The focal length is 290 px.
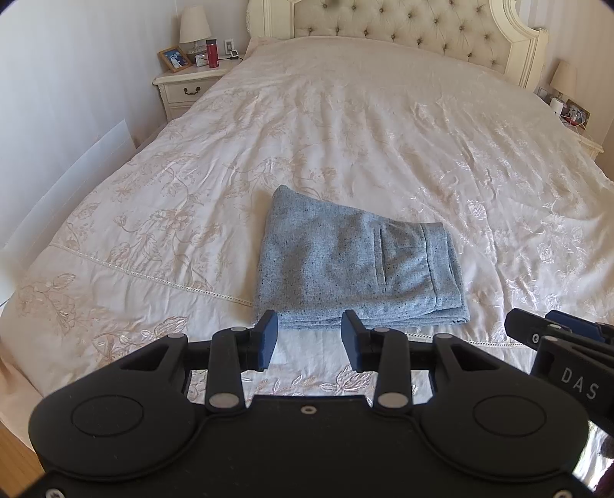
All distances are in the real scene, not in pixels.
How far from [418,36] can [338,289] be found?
164.2 centimetres

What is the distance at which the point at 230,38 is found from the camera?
4.261 ft

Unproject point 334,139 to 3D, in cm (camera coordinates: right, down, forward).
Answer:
(5.2, -25.4, 60.6)

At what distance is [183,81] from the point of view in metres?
1.238

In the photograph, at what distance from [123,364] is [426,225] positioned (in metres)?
0.455

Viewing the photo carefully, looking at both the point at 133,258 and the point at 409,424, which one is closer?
the point at 409,424

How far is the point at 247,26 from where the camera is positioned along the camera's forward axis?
4.086 ft

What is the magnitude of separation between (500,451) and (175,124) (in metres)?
0.861

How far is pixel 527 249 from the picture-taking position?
419 millimetres

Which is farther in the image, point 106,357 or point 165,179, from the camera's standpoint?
point 165,179

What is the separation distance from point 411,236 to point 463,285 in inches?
4.44

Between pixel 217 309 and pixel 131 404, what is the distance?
12.20 inches

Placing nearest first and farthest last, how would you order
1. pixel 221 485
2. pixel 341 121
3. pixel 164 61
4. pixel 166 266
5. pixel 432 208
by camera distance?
pixel 221 485 → pixel 166 266 → pixel 432 208 → pixel 341 121 → pixel 164 61

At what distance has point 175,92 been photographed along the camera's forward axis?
1277 millimetres

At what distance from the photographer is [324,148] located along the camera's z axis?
0.582m

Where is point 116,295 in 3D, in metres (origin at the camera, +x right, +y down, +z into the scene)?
(-0.286, 0.063, 0.346)

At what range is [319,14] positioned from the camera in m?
1.196

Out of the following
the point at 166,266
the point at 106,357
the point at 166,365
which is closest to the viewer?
the point at 166,365

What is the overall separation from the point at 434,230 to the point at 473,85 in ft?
3.399

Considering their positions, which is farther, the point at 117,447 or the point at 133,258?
the point at 133,258

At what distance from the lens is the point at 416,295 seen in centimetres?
35.2

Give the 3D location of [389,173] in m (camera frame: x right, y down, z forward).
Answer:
(0.152, -0.155, 0.530)

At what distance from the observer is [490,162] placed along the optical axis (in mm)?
588
